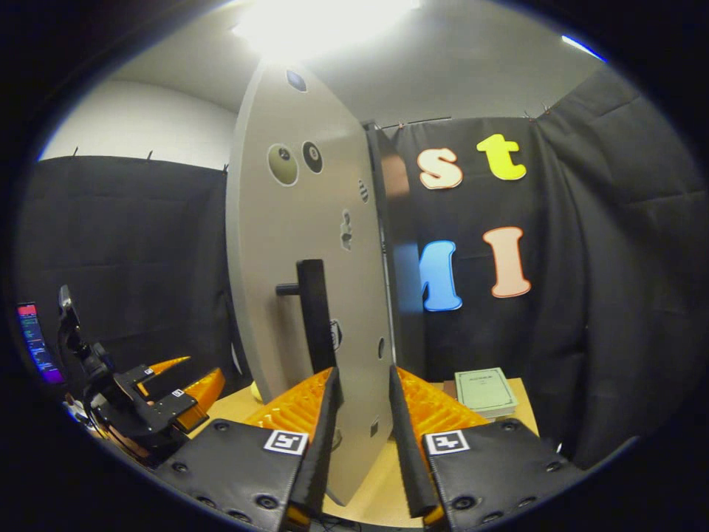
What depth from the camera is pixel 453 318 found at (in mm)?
773

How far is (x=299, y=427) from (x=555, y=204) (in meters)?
1.016

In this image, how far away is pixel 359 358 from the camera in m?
0.282

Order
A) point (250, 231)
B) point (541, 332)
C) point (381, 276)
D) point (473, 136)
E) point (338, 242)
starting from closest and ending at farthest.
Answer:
1. point (250, 231)
2. point (338, 242)
3. point (381, 276)
4. point (541, 332)
5. point (473, 136)

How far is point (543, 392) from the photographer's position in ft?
1.976

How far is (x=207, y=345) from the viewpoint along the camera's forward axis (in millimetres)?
933

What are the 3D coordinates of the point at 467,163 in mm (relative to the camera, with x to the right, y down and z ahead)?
(447, -471, 792)

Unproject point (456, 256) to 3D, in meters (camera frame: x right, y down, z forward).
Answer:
(0.361, -0.042, 0.786)

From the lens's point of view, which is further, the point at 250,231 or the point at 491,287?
the point at 491,287

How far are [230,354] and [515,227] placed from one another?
1.404 m

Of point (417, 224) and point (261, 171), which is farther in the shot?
point (417, 224)

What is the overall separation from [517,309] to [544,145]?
0.802 meters

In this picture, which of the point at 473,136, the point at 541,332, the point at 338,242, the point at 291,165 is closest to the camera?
the point at 291,165

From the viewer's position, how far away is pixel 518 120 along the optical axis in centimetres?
69.3

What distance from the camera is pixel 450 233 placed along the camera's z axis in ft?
2.616

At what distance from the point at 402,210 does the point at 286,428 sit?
53.6 cm

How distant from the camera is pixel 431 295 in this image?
0.783 meters

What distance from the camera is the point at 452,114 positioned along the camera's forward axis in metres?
0.888

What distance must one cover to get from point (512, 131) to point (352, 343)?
1.145 meters

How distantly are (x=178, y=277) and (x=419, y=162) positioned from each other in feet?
3.896

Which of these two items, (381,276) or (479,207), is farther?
(479,207)

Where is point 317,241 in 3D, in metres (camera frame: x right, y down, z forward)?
(-0.036, -0.026, 0.225)

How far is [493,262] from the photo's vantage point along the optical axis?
73.9 centimetres
